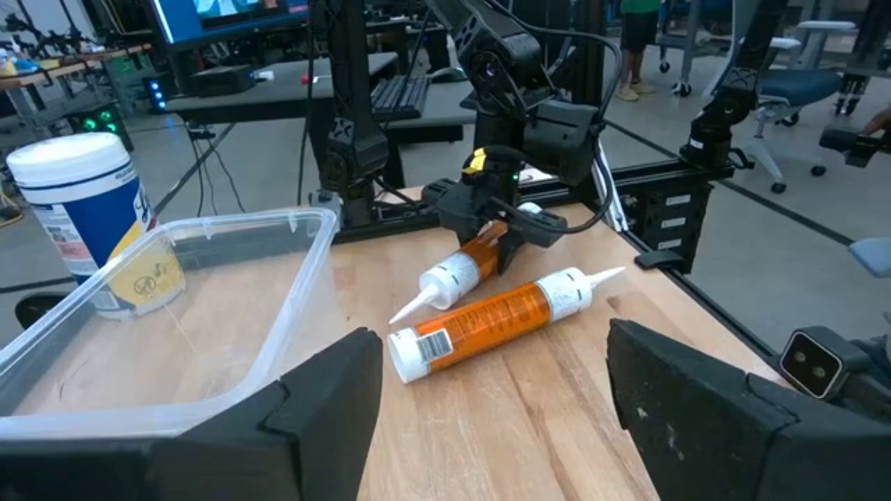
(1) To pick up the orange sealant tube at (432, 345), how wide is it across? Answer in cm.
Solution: 4 cm
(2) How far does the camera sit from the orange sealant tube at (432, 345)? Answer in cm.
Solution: 42 cm
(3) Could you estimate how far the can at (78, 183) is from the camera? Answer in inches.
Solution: 19 in
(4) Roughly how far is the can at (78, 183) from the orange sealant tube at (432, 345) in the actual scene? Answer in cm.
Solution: 42 cm
